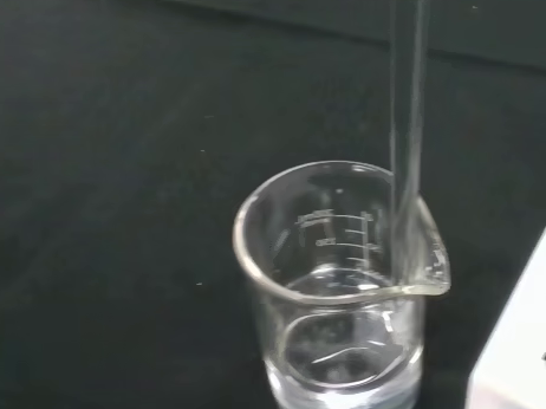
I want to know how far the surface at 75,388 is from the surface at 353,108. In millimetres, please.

Roughly 231 mm

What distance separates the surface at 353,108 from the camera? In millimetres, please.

Roughly 447 mm

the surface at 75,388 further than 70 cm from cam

No

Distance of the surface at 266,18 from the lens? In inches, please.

Roughly 20.9 in

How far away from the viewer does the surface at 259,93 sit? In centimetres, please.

Roughly 46.7 cm

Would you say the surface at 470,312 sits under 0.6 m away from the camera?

Yes

